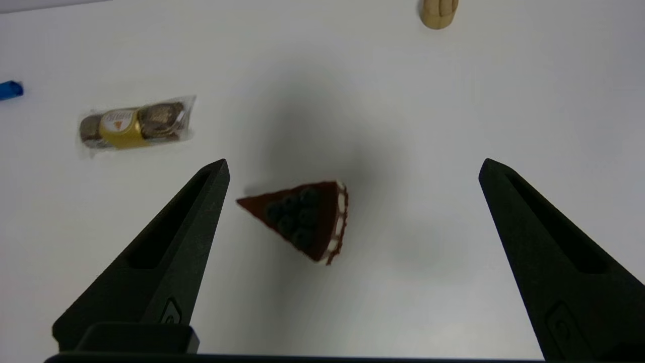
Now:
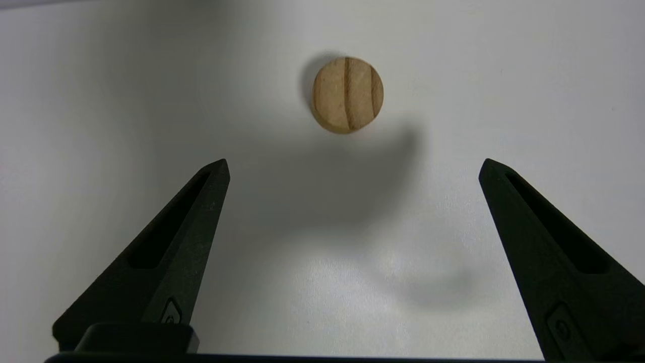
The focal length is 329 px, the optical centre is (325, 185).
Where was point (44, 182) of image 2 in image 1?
[290, 51]
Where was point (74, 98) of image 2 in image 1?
[311, 17]
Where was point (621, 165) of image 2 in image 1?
[618, 68]
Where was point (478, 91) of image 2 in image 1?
[519, 23]
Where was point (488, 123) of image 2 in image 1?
[523, 40]
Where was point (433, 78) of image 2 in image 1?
[492, 16]
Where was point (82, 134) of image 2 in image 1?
[311, 32]
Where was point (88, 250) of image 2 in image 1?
[303, 81]
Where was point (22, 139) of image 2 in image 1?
[286, 33]
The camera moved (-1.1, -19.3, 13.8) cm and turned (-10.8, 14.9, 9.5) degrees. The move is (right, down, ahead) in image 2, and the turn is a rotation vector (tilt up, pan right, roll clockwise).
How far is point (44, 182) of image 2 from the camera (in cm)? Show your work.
Same point in image 1: (290, 51)
Lens distortion: small
Without the rotation = (290, 51) rotated by (10.8, -14.9, -9.5) degrees = (158, -26)
Parallax in y = -26 - 182 = -208 px
Pixels from centre = -26 - 185 = -211 px
Depth = (focal length * move down - pixels from centre * move ahead) / parallax = (329 * (-19.3) - (-211) * 13.8) / (-208) = (-6349.7 - (-2911.8)) / (-208) = -3437.9 / (-208) = 16.5 cm
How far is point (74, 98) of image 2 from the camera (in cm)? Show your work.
Same point in image 1: (311, 17)
Lens distortion: small
Without the rotation = (311, 17) rotated by (10.8, -14.9, -9.5) degrees = (175, -71)
Parallax in y = -71 - 98 = -169 px
Pixels from centre = -71 - 185 = -256 px
Depth = (focal length * move down - pixels from centre * move ahead) / parallax = (329 * (-19.3) - (-256) * 13.8) / (-169) = (-6349.7 - (-3532.8)) / (-169) = -2816.9 / (-169) = 16.7 cm
